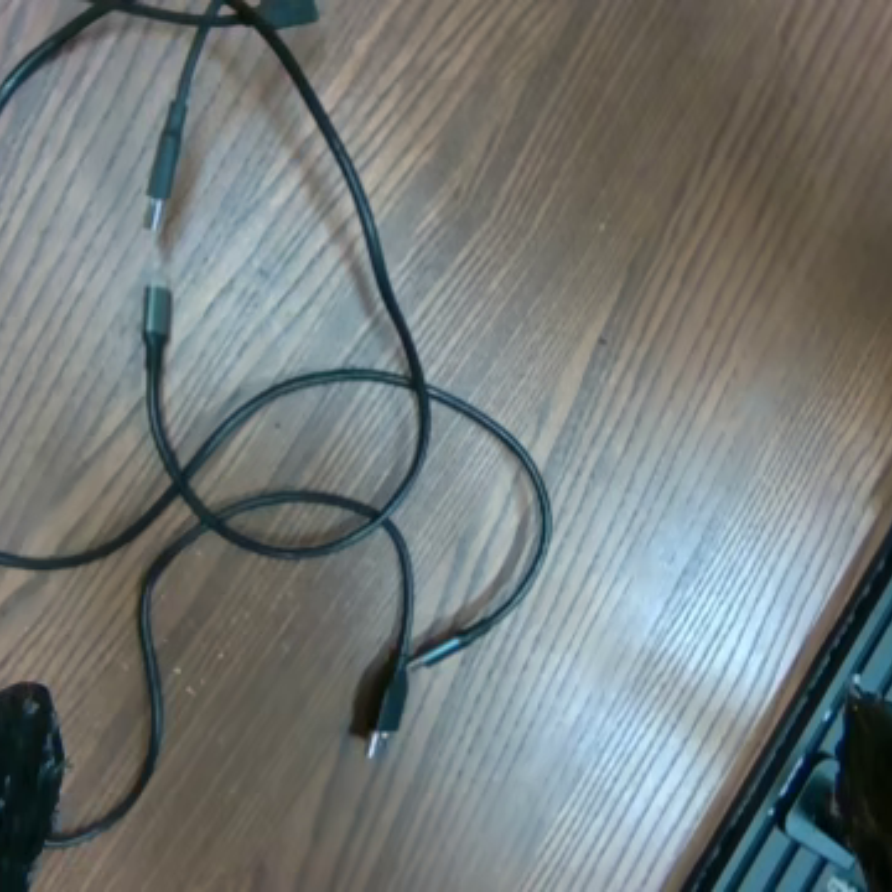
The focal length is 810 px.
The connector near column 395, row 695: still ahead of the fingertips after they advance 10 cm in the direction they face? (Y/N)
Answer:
Y
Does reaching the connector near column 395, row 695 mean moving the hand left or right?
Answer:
Left
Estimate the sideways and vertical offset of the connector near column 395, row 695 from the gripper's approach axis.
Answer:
Left 3.0 cm and down 19.7 cm
